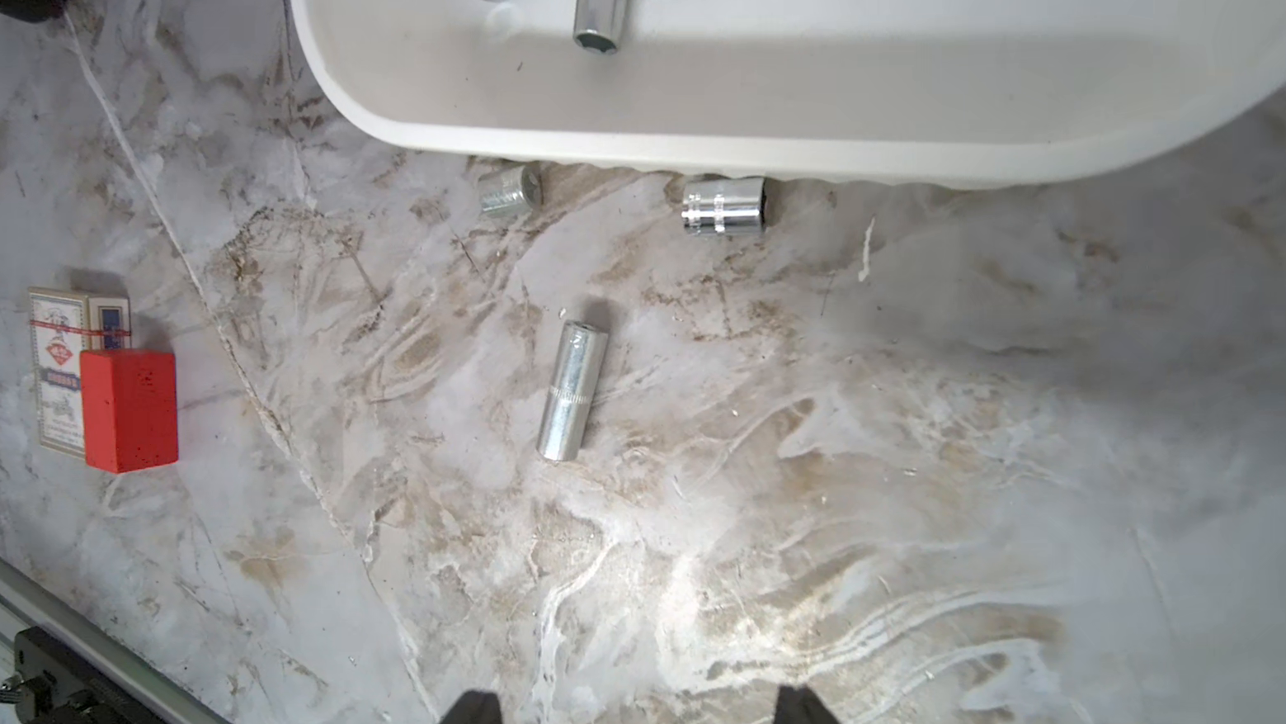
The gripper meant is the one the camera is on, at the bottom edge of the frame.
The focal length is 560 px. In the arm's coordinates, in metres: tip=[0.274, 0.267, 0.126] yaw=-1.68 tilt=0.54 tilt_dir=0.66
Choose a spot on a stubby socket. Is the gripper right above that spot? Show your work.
Stubby socket: pixel (724, 205)
Spot straight below the gripper: (765, 529)
Error right in the picture ≈ -0.012 m
Error up in the picture ≈ 0.102 m
Picture right, in the arm's axes = (cos(yaw), sin(yaw)) = (cos(-1.68), sin(-1.68)) = (-0.109, -0.994)
Picture up, in the arm's axes = (-sin(yaw), cos(yaw)) = (0.994, -0.109)
Move = error right × picture right + error up × picture up = -0.012 × (-0.109, -0.994) + 0.102 × (0.994, -0.109) = (0.103, 0.001) m
New position = tip + move = (0.274, 0.267) + (0.103, 0.001) = (0.377, 0.268) m
Distance to move = √(0.103² + 0.001²) = 0.103 m
Lined up (within 0.02 m)? 0.103 ≥ 0.02, so no
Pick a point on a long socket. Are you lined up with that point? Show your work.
Long socket: pixel (572, 389)
Spot straight below the gripper: (765, 529)
Error right in the picture ≈ -0.068 m
Error up in the picture ≈ 0.046 m
Picture right, in the arm's axes = (cos(yaw), sin(yaw)) = (cos(-1.68), sin(-1.68)) = (-0.109, -0.994)
Picture up, in the arm's axes = (-sin(yaw), cos(yaw)) = (0.994, -0.109)
Move = error right × picture right + error up × picture up = -0.068 × (-0.109, -0.994) + 0.046 × (0.994, -0.109) = (0.053, 0.063) m
New position = tip + move = (0.274, 0.267) + (0.053, 0.063) = (0.327, 0.330) m
Distance to move = √(0.053² + 0.063²) = 0.082 m
Lined up (within 0.02 m)? 0.082 ≥ 0.02, so no
